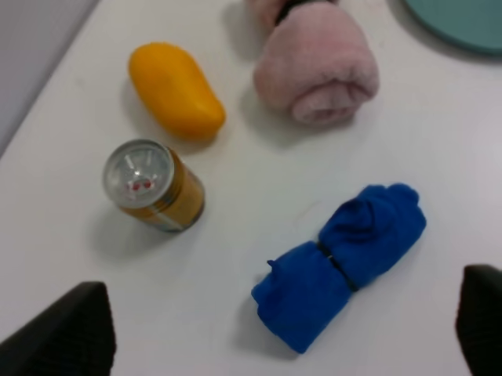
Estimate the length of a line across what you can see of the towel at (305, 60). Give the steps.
Actual size ≈ 10.7 cm
Edges: (256, 65), (372, 55)
Apparent size = sqrt((372 - 256)^2 + (65 - 55)^2) = 116 px
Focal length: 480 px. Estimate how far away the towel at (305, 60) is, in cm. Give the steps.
Depth = focal length * actual size / apparent size = 480 * 10.7 / 116 = 44.3 cm
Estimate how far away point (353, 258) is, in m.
0.393
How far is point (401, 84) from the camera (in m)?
0.487
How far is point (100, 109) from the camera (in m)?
0.566
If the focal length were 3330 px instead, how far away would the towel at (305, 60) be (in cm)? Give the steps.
Depth = focal length * actual size / apparent size = 3330 * 10.7 / 116 = 307.2 cm
